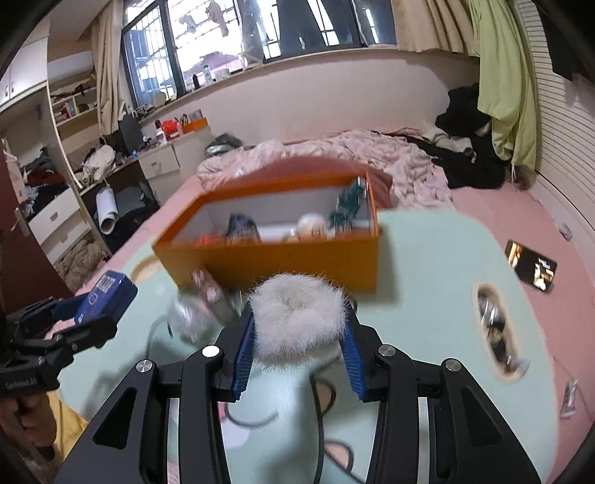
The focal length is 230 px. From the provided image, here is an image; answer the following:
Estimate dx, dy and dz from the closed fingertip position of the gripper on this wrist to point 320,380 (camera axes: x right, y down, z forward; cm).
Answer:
(1.7, 6.0, 2.0)

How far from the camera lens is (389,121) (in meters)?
1.127

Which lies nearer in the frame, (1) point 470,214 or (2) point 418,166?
(1) point 470,214

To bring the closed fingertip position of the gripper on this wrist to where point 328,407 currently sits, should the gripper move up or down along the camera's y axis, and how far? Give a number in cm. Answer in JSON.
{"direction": "down", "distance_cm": 7.3}

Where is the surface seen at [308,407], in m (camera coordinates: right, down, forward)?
(0.009, 0.111, 0.133)

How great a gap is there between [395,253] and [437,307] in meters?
0.083

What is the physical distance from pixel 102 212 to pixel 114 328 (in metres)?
1.723

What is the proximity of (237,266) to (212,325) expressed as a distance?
0.062 meters

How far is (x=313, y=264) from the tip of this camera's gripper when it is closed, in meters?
0.067

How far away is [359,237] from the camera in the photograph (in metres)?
0.166

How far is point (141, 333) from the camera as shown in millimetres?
211

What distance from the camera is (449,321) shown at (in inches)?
6.18

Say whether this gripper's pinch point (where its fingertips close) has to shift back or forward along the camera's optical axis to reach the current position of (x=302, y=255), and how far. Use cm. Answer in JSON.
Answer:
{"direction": "forward", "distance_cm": 5.6}

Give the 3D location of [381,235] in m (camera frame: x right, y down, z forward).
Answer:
(0.104, -0.017, 0.267)

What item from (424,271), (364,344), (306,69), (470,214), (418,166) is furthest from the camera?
(306,69)

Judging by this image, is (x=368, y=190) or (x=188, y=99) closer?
(x=368, y=190)

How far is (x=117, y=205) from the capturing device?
138.4 centimetres

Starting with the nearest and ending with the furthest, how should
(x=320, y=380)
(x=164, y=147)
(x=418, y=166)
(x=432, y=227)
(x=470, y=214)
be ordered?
1. (x=320, y=380)
2. (x=432, y=227)
3. (x=470, y=214)
4. (x=418, y=166)
5. (x=164, y=147)

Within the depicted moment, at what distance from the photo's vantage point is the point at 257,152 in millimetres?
794

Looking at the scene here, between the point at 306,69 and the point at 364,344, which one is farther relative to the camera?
the point at 306,69

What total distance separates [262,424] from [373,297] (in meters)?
0.144

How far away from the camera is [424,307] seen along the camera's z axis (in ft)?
0.576

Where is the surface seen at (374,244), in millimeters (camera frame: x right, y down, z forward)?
(59, -4, 166)

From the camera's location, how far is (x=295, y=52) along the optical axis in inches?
39.64

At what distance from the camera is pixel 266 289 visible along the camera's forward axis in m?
0.115

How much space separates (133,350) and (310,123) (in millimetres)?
1427

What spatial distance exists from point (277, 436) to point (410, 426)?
12.0cm
